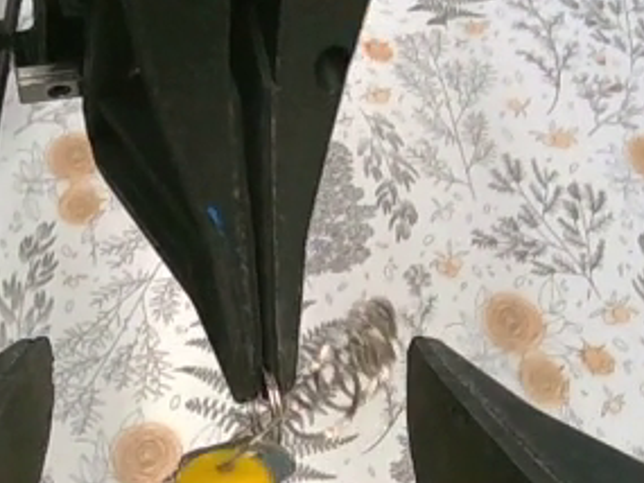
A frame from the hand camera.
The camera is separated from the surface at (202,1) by 6.3in.
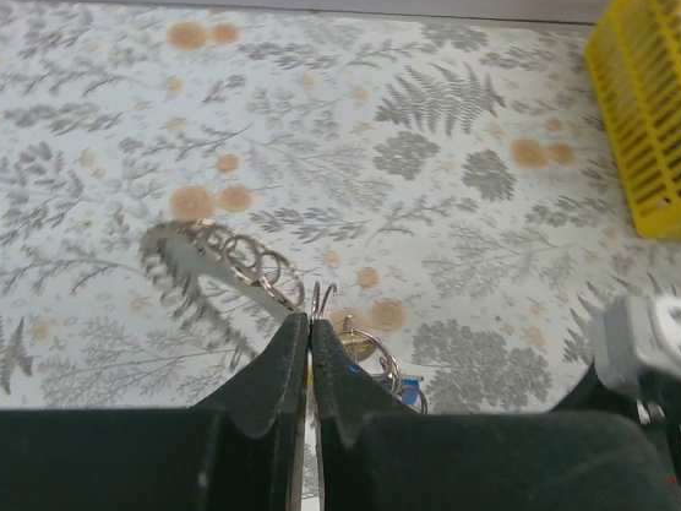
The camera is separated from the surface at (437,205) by 19.1in.
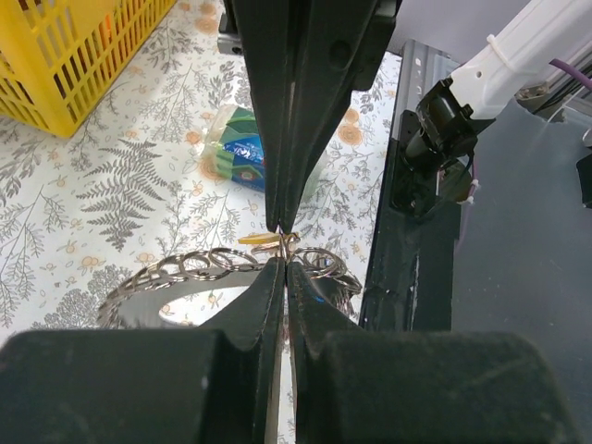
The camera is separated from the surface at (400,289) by 18.9in.
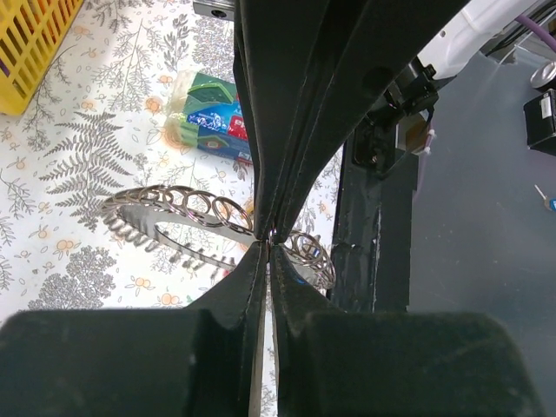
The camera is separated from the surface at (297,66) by 3.5in.
